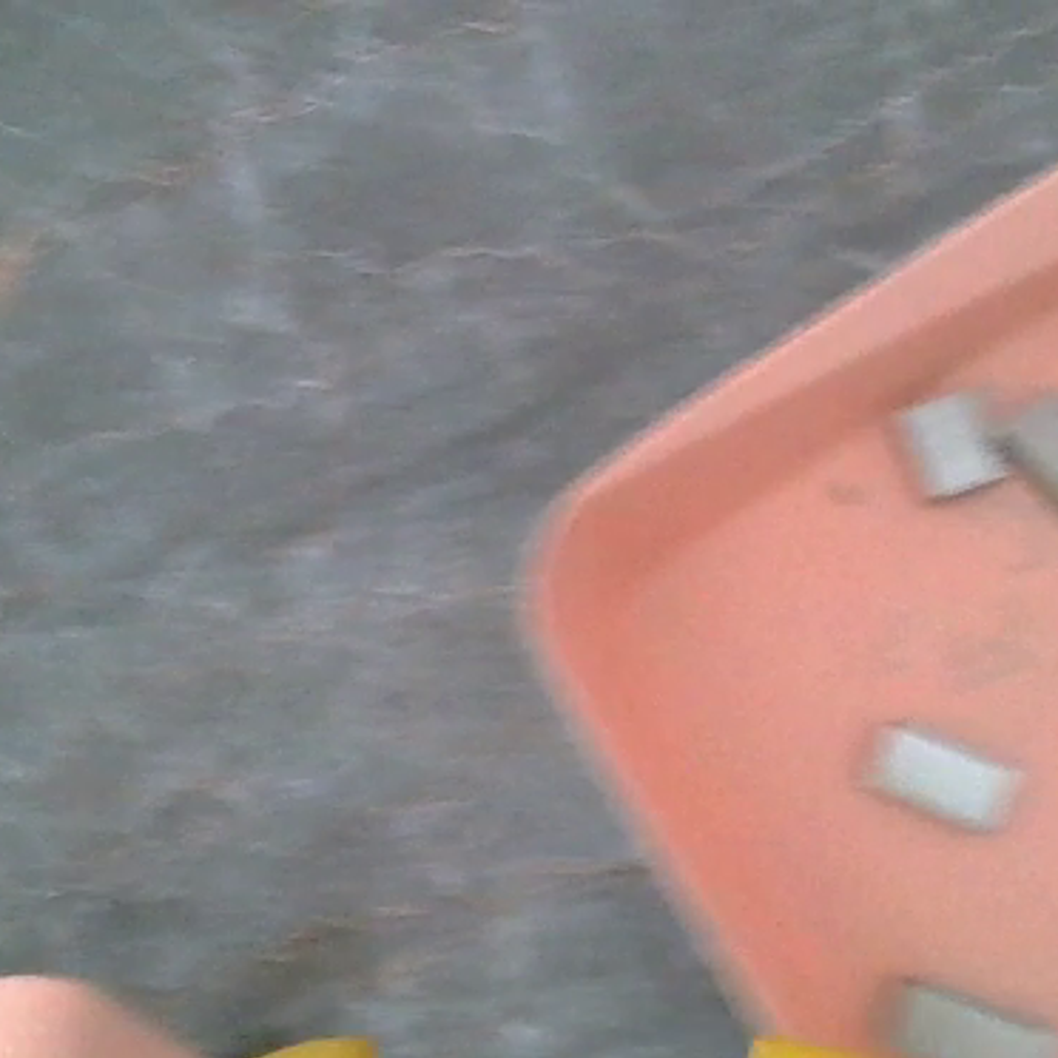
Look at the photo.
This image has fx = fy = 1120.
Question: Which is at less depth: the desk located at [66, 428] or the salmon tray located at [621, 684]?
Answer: the salmon tray

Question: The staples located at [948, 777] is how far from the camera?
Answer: 8 inches

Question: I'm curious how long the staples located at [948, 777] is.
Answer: 1 inch

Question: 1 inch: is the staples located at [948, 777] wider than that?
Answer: nope

